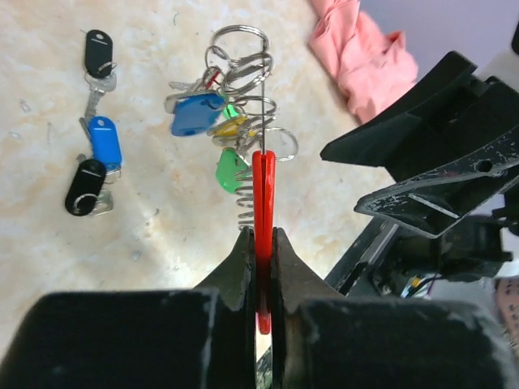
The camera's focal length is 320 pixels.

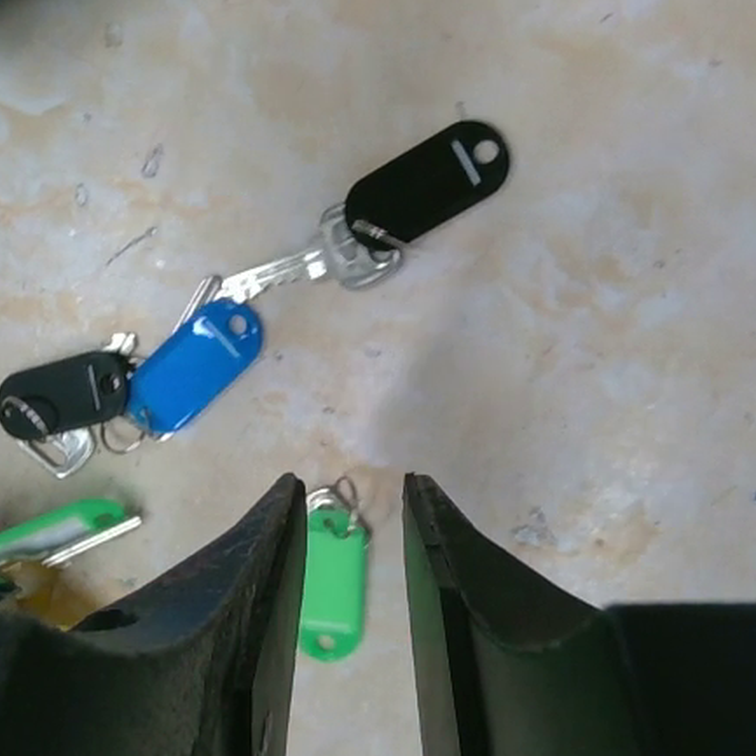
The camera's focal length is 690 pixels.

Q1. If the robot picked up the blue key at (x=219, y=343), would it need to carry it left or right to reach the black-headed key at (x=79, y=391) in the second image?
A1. left

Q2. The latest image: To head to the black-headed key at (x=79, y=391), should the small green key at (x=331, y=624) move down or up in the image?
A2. up

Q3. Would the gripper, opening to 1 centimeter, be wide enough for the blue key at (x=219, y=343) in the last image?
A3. No.

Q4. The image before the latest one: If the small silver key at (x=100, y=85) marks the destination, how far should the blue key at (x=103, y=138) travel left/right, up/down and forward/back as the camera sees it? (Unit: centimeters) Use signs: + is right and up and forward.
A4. [-0.9, 4.9, 1.0]

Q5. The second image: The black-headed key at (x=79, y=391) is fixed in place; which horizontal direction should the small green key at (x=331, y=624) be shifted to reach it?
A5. left

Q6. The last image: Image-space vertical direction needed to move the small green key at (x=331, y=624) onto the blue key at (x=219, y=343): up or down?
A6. up

